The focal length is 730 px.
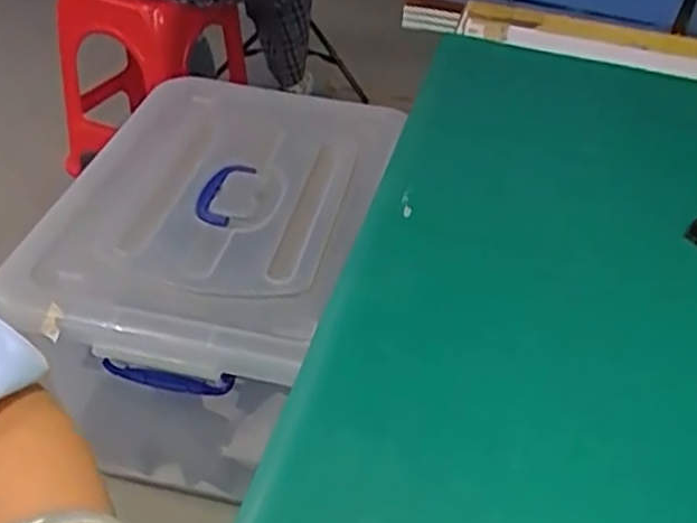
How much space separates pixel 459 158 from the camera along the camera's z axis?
0.827m

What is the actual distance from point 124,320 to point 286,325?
198 millimetres

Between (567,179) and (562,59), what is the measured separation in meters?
0.141

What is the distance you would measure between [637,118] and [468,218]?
0.239m

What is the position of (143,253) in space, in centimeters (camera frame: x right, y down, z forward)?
(-27.5, -1.0, 98.3)

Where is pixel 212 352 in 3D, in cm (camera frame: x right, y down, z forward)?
(-16.2, 10.7, 86.6)

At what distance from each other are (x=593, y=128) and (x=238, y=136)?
2.191ft

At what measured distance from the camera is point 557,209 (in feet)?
2.738

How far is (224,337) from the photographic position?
0.875 meters

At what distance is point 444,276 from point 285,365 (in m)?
0.282

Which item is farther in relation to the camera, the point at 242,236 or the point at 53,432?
the point at 242,236

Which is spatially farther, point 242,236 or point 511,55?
point 242,236

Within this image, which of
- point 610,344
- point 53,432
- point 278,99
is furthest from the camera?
point 278,99

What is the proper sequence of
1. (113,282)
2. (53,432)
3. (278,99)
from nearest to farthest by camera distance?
1. (53,432)
2. (113,282)
3. (278,99)

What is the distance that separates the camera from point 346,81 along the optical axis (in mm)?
2127

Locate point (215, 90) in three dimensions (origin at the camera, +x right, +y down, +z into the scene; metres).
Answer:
(-0.246, -0.316, 1.352)

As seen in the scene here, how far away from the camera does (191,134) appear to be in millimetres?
1213

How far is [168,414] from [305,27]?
1139 mm

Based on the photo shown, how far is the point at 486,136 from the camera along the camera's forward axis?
2.530 feet

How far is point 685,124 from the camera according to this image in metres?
0.714

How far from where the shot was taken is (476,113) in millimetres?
764

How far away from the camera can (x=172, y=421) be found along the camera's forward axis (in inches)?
44.75

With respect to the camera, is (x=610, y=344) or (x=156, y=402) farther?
(x=156, y=402)
